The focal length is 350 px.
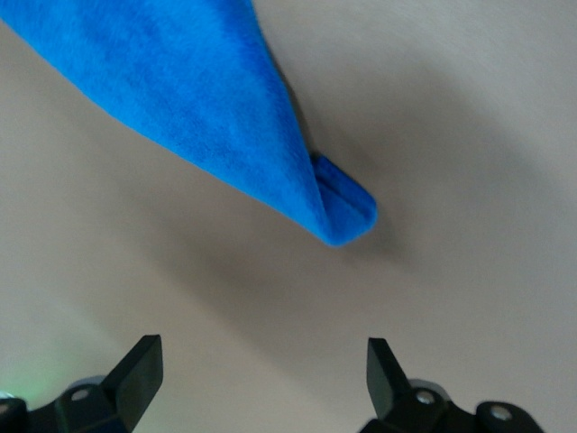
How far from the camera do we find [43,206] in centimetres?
28.7

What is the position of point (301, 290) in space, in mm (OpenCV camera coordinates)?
(8, 52, 251)

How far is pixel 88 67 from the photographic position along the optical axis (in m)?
0.208

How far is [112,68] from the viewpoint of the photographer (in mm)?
204

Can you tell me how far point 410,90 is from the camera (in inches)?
7.06

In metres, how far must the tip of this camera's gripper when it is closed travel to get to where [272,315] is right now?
0.105

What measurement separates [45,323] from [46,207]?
147mm

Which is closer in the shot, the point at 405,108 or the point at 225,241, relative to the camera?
the point at 405,108

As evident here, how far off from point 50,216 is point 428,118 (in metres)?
0.299

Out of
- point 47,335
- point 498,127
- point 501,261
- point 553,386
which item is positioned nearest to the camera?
point 498,127

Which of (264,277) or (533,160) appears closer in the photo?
(533,160)

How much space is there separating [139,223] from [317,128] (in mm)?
157

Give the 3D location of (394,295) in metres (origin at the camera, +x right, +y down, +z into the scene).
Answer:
(0.069, 0.052, 0.232)

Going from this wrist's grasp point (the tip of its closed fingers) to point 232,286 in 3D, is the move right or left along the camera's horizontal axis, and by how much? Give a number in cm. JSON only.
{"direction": "left", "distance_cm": 3.4}

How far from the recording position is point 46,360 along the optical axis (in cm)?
38.7

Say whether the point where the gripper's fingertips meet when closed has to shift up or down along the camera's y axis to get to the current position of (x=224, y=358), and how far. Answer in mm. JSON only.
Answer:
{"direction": "down", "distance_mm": 63}

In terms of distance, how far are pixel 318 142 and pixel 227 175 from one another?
57 millimetres

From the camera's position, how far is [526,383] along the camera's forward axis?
0.763 feet

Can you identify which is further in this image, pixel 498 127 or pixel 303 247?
pixel 303 247

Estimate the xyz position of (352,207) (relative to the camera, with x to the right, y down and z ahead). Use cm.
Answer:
(3.6, -0.6, 20.2)

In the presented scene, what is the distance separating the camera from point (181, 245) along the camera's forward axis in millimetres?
264

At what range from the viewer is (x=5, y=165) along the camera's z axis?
0.917 feet

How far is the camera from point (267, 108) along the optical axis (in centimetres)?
18.3

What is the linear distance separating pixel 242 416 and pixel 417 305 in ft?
0.692

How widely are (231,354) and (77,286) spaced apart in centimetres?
15.5

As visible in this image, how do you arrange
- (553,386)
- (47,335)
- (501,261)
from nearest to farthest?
(501,261) < (553,386) < (47,335)

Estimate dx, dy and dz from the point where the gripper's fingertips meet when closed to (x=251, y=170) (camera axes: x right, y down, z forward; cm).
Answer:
(-1.2, -8.7, 3.6)
